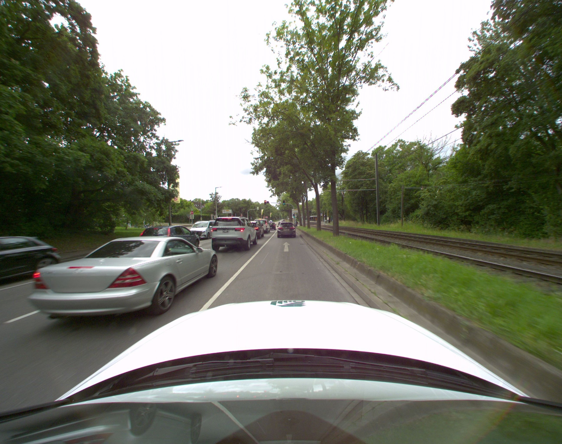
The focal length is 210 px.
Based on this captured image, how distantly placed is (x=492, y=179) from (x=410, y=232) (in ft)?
22.3

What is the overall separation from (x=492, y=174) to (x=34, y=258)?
988 inches

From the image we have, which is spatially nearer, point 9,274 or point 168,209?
point 9,274

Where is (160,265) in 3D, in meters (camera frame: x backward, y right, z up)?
(-3.61, -2.14, -0.77)

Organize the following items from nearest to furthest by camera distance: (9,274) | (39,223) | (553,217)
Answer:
(9,274) < (553,217) < (39,223)

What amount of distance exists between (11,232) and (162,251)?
50.4ft

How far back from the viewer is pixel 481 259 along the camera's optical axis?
782 cm

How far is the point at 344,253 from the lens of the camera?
7243 millimetres

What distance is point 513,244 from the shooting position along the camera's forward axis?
34.5 feet

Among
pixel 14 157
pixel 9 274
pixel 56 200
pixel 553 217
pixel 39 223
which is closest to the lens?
pixel 9 274

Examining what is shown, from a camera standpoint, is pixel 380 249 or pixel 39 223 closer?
pixel 380 249

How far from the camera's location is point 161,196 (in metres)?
18.4

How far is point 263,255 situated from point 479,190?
2091 cm

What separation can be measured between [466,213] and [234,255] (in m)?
20.5

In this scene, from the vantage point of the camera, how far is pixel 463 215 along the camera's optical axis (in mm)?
18690

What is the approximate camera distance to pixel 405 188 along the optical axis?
27.2 m

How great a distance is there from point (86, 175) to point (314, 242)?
14986mm

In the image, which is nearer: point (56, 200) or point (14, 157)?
point (14, 157)

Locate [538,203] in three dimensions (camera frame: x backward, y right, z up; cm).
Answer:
(-1197, 1444, 97)

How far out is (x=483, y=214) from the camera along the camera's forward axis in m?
17.5

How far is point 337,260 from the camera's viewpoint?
6913mm

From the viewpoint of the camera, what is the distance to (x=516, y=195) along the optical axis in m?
17.5

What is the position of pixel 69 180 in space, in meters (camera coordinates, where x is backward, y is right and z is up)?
(-13.39, -13.73, 2.51)
